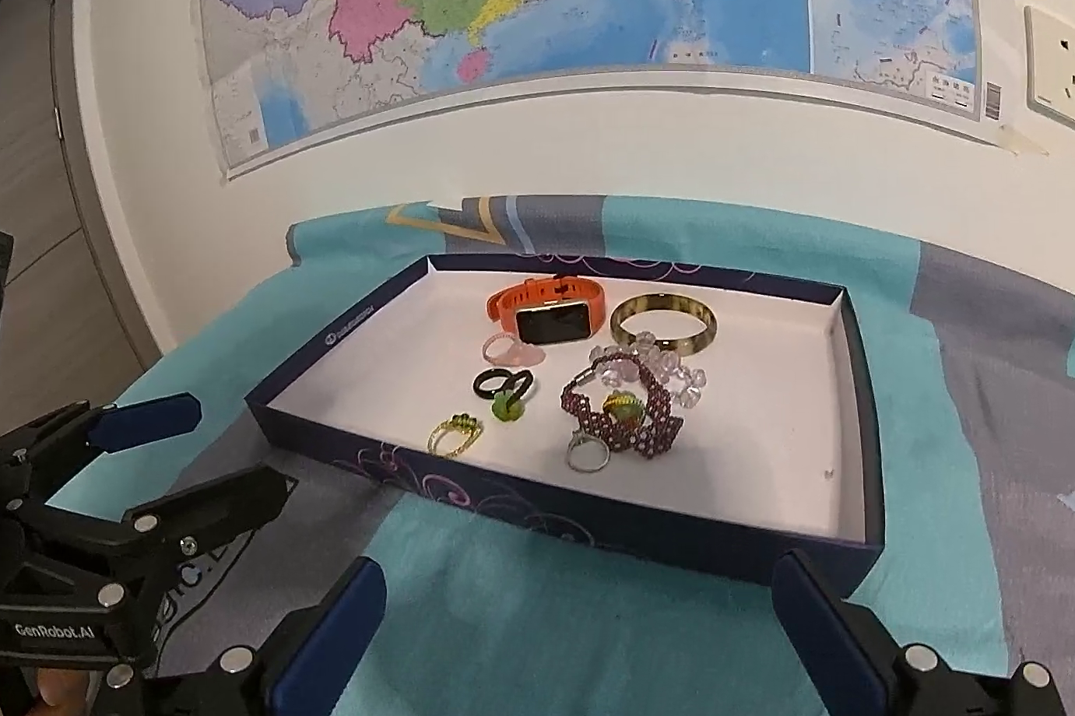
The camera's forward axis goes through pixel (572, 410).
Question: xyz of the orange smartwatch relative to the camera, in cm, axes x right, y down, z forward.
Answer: (-0.7, -6.6, 26.0)

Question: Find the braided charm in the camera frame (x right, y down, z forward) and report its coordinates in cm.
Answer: (3.2, 0.3, 19.8)

